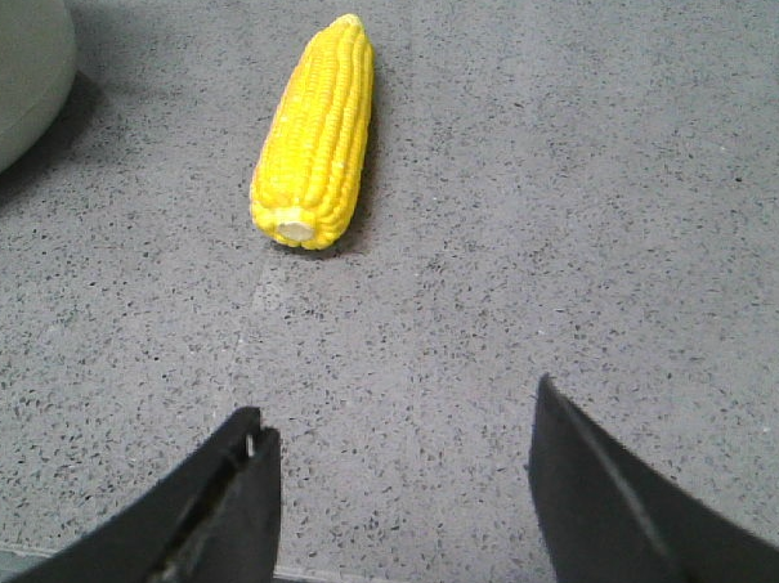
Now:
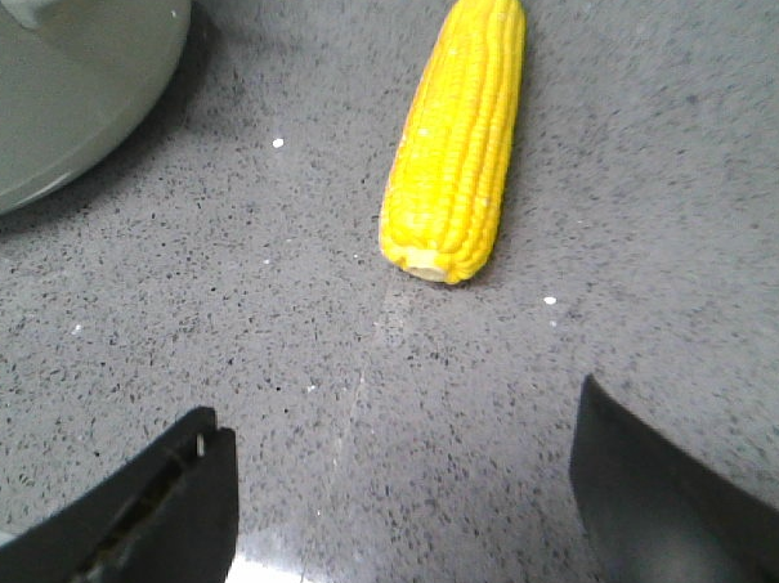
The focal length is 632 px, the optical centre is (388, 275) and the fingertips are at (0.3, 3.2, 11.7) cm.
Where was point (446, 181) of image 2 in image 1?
[305, 148]
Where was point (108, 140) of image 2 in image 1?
out of view
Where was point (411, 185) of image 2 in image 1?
[274, 156]
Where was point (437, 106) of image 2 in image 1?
[295, 100]
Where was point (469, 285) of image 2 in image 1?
[340, 253]
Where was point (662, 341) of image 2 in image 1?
[510, 277]
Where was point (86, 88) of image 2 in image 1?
out of view
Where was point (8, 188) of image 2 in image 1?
out of view
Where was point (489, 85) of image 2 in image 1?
[341, 84]
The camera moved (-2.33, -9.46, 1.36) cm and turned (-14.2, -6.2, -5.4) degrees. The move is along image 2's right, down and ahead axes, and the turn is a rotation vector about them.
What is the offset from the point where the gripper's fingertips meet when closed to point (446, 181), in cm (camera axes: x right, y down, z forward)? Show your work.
Same point in image 1: (305, 148)
Lens distortion: small
Without the rotation = (305, 148) rotated by (14.2, 6.2, 5.4) degrees = (391, -30)
Parallax in y = -30 − 181 = -211 px
Pixels from centre = -30 − 275 = -305 px
Depth = (focal length × move down − pixels from centre × move ahead) ÷ parallax = (632 × (-9.46) − (-305) × 1.36) ÷ (-211) = (-5978.72 − (-414.8)) ÷ (-211) = -5563.92 ÷ (-211) = 26.4 cm
Right of the camera = (x − centre x) × depth ÷ focal length = (446 − 388) × 26.4 ÷ 632 = 2.4 cm
Down from the camera = (y − centre y) × depth ÷ focal length = (181 − 275) × 26.4 ÷ 632 = -3.9 cm
Offset = (right, down, depth) − fingertips = (2.4, -3.9, 26.4) − (0.3, 3.2, 11.7) = (2.1, -7.1, 14.7) cm
Is that point where the fingertips would close? no
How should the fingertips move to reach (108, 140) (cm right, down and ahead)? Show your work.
Same point in image 1: out of view, so can't triangulate
Depth ≈ 31.3 cm
Right of the camera ≈ -13.7 cm
Down from the camera ≈ -6.6 cm
Offset = (right, down, depth) − fingertips = (-13.7, -6.6, 31.3) − (0.3, 3.2, 11.7) = (-14.0, -9.8, 19.6) cm
Is that point where the fingertips would close? no
